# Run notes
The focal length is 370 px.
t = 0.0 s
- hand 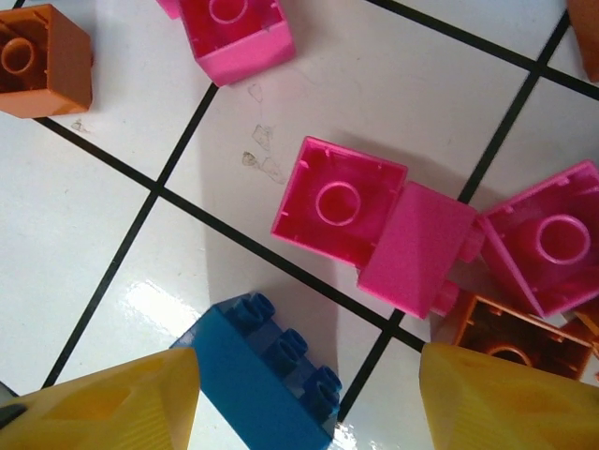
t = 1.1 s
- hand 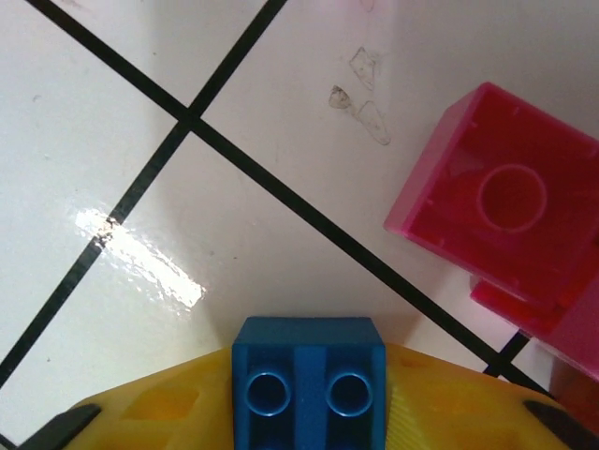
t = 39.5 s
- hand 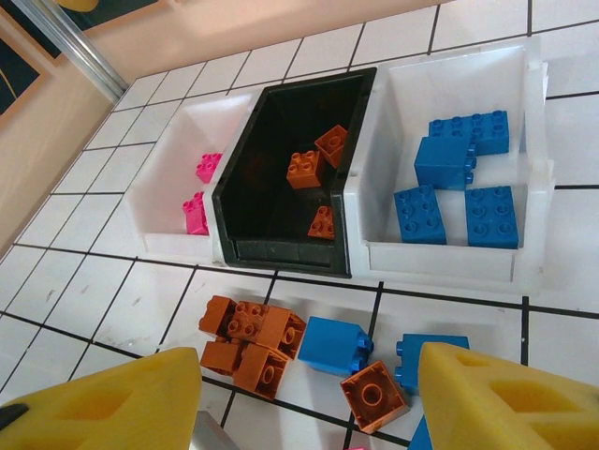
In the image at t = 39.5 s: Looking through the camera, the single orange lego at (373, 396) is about 9.2 in away.
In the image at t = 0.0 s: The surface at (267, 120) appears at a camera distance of 5.4 in.
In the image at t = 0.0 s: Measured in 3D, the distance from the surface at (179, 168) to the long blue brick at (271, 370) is 3.3 in.
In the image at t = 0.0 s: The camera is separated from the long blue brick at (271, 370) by 4.0 in.
